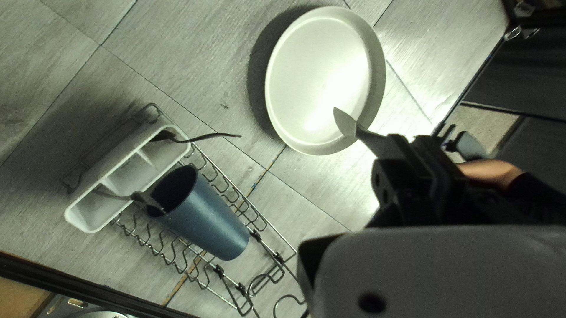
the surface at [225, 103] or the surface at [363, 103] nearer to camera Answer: The surface at [225, 103].
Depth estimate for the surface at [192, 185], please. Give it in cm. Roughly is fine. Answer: 47 cm.
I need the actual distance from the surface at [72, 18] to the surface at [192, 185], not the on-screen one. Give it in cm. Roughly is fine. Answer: 26 cm.
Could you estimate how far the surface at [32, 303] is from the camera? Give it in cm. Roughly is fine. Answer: 46 cm.
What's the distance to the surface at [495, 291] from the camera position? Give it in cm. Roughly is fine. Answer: 7 cm.
